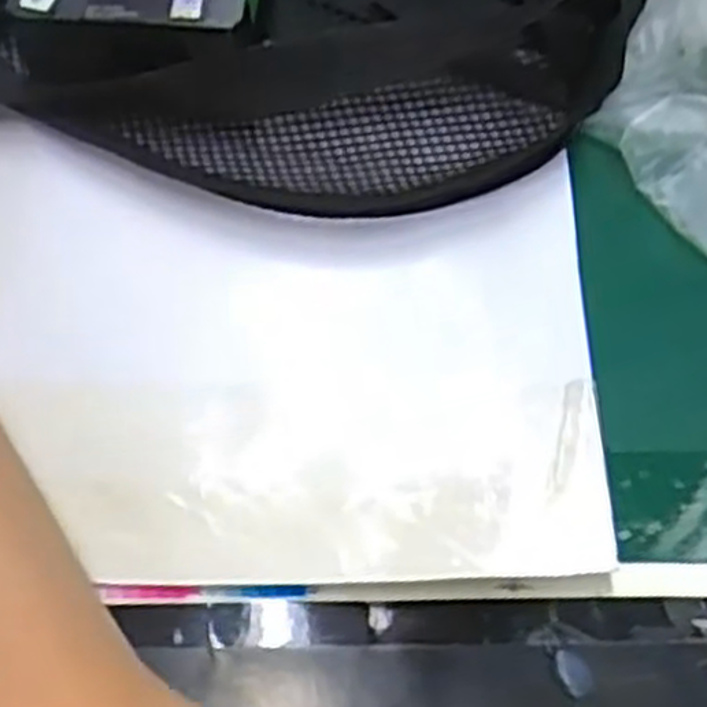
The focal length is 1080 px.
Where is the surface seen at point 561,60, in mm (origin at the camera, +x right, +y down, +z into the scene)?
(67, -94, 351)

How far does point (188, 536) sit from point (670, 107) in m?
0.198

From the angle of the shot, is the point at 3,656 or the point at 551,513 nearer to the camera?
the point at 3,656

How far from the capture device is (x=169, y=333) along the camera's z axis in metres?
0.322

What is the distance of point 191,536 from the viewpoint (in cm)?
28.8

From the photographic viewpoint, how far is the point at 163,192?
0.343 metres

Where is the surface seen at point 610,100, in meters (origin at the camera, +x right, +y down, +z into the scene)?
(0.083, -0.082, 0.354)

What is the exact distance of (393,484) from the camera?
29.2 centimetres

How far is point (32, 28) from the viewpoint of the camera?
350 mm

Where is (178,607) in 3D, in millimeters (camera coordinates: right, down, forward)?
(-46, 67, 281)

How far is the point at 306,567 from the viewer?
10.98 inches

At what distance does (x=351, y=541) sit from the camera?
0.283 m

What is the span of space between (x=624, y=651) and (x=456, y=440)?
69 mm

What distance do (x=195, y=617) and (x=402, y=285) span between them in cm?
11.7

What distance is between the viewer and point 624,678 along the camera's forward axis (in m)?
0.267

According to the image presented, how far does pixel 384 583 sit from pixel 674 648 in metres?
0.073

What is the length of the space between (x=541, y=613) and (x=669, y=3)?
192 millimetres

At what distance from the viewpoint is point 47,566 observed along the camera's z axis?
22.9 cm

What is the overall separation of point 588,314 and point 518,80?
87 mm
